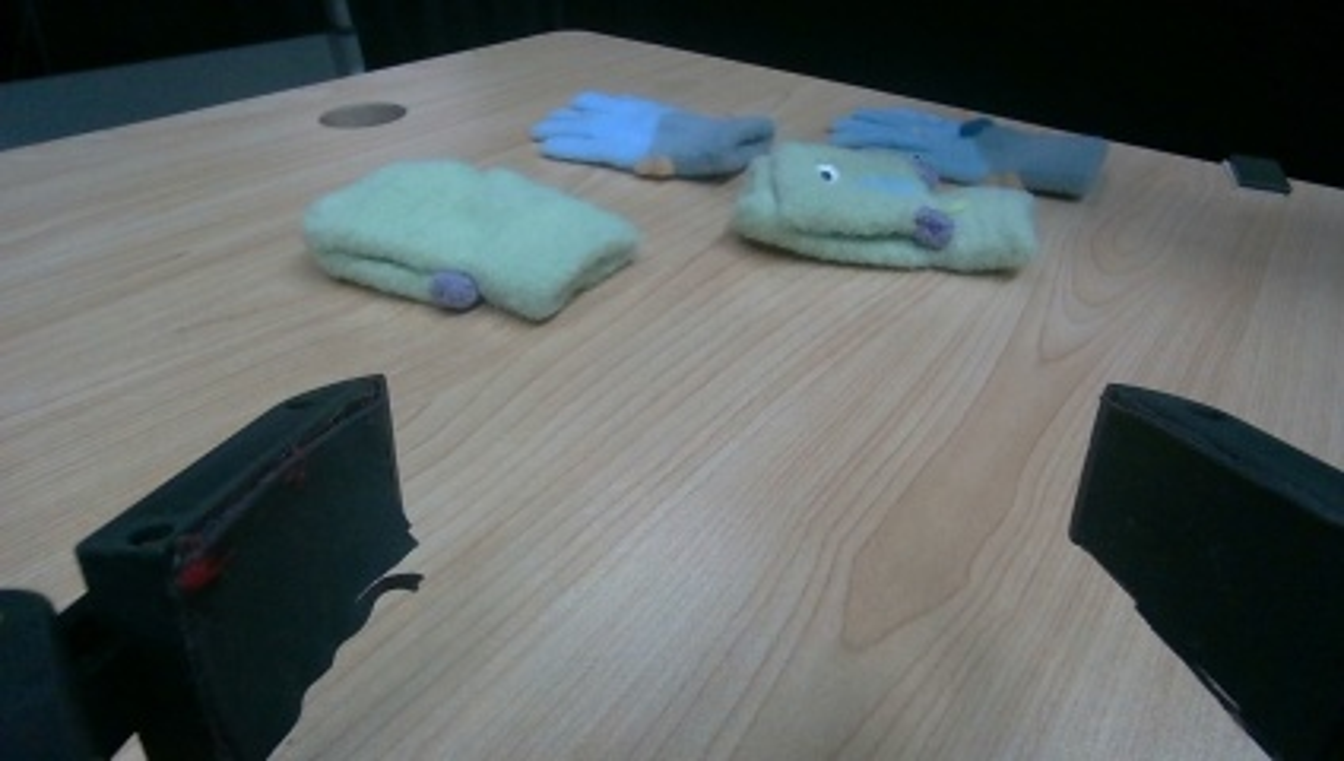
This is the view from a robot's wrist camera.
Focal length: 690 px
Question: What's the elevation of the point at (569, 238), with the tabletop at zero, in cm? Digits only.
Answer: 1.7

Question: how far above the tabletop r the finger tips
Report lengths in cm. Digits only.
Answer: 5.2

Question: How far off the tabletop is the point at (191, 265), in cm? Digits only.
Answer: 0.0

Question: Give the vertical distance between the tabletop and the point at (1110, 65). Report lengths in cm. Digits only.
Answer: 2.5

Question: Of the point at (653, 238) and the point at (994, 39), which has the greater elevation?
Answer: point at (994, 39)

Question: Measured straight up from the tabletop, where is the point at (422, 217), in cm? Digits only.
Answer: 2.0

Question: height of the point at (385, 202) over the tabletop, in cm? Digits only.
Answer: 2.4

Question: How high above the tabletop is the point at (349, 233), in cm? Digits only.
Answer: 1.9

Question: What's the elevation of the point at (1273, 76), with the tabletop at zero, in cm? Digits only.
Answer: 3.2

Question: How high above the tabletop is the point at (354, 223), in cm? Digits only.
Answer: 2.2

